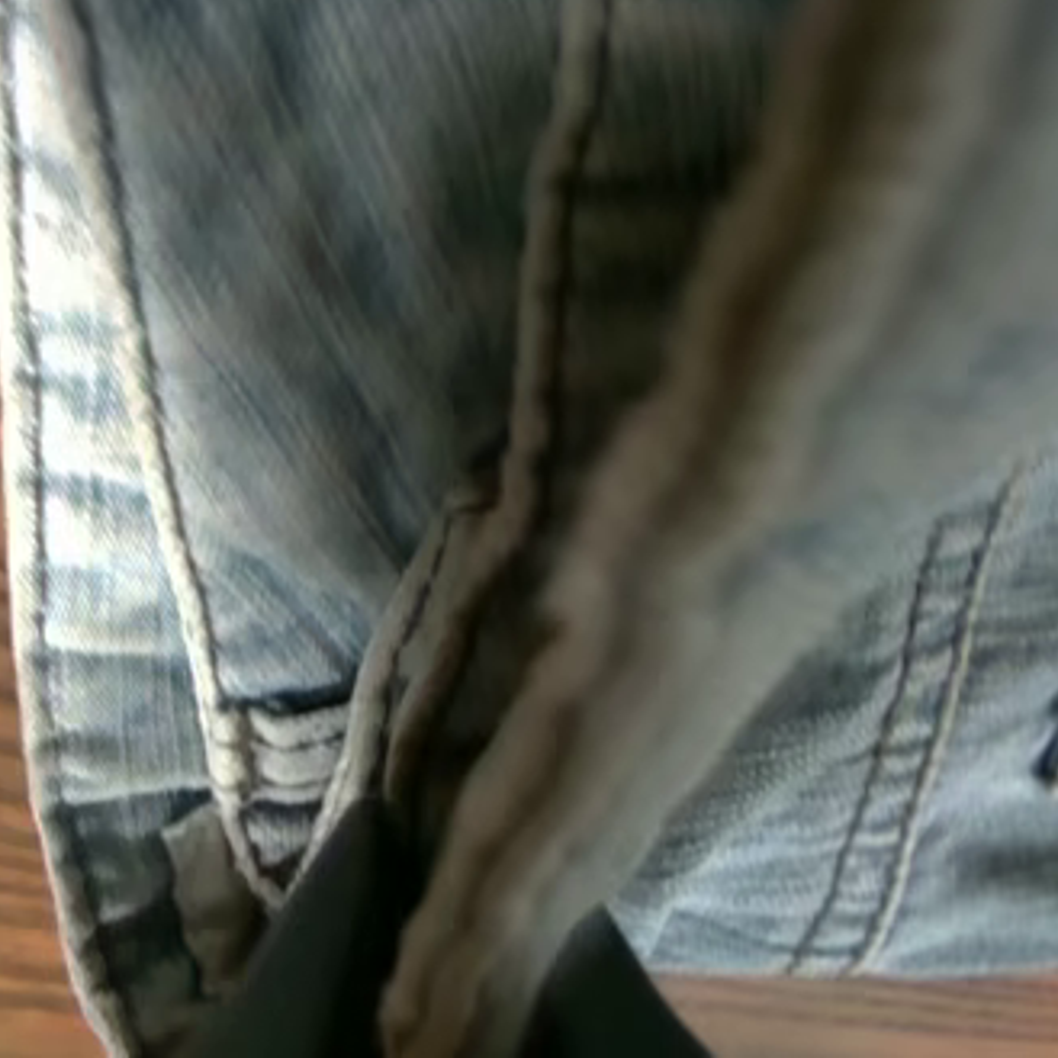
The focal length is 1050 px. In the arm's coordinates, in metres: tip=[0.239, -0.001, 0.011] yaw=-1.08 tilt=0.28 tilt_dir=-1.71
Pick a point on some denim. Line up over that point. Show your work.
Denim: pixel (744, 316)
Going straight down, the gripper lands at: (403, 686)
Offset right in the picture ≈ 0.030 m
Offset up in the picture ≈ 0.042 m
Picture right, in the arm's axes = (cos(yaw), sin(yaw)) = (cos(-1.08), sin(-1.08)) = (0.471, -0.882)
Picture up, in the arm's axes = (-sin(yaw), cos(yaw)) = (0.882, 0.471)
Move = offset right · picture right + offset up · picture up = 0.030 · (0.471, -0.882) + 0.042 · (0.882, 0.471) = (0.051, -0.007) m
Target = tip + move = (0.239, -0.001) + (0.051, -0.007) = (0.290, -0.008) m
Length of the move = √(0.051² + (-0.007)²) = 0.051 m
Lined up before moving (within 0.02 m)? 0.051 ≥ 0.02, so no
